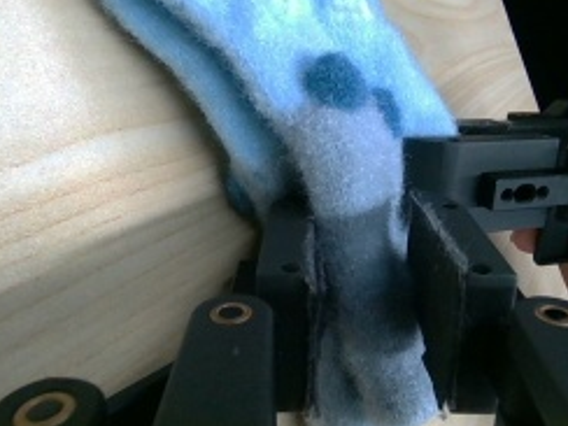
The distance between the lens and point column 87, row 54 is 0.09 meters.
From where the picture was taken, point column 40, row 182 is about 0.08 meters away.
Between point column 483, row 66 and point column 87, row 54, the distance is 0.25 meters.
